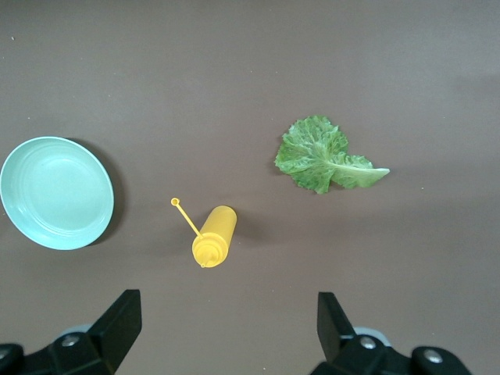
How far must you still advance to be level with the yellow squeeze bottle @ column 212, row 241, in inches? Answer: 8.7 in in the pointing direction.
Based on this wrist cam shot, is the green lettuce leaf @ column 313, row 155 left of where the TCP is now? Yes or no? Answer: No
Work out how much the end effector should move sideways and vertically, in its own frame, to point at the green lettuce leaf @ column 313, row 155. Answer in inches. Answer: To center the green lettuce leaf @ column 313, row 155 on the tool axis, the gripper moves 4.5 in right and 2.9 in up.
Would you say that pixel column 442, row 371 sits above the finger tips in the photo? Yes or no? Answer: No.
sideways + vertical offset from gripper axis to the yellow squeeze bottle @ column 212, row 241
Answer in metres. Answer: To line the gripper up with the yellow squeeze bottle @ column 212, row 241 in its own frame, it should move 0.037 m left and 0.033 m down.
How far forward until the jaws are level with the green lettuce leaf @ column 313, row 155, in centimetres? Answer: Still 33.4 cm.
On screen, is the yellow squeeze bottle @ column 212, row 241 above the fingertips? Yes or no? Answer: Yes.
